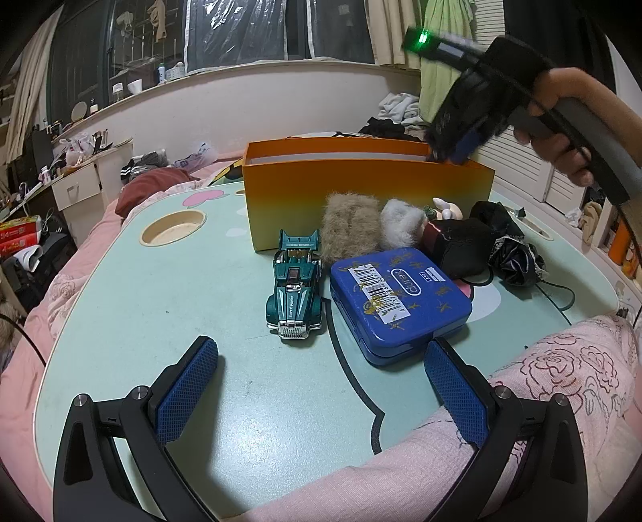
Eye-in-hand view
The spot at pixel (476, 350) is it farther from camera than the spot at pixel (401, 457)? Answer yes or no.
Answer:
yes
How far away from the viewer does the spot at pixel (350, 68) sit?
Answer:
110.9 cm
What distance separates the spot at pixel (245, 309) from the camera?
Answer:
14.1 cm
